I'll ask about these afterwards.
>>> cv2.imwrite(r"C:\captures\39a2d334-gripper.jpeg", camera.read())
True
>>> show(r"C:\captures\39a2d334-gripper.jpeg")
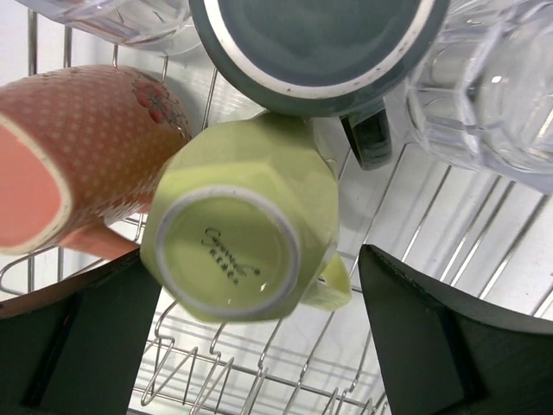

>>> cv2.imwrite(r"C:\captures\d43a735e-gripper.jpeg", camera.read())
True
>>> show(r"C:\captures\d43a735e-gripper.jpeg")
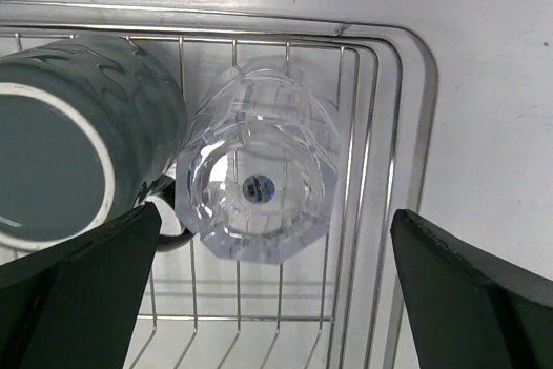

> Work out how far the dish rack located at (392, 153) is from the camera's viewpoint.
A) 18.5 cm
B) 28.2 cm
B) 28.2 cm
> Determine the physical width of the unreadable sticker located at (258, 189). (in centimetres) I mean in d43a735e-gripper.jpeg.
1.3 cm
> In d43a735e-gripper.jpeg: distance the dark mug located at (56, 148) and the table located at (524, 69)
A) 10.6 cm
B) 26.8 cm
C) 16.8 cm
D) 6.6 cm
B) 26.8 cm
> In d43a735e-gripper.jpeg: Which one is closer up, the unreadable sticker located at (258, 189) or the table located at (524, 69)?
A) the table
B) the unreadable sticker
B) the unreadable sticker
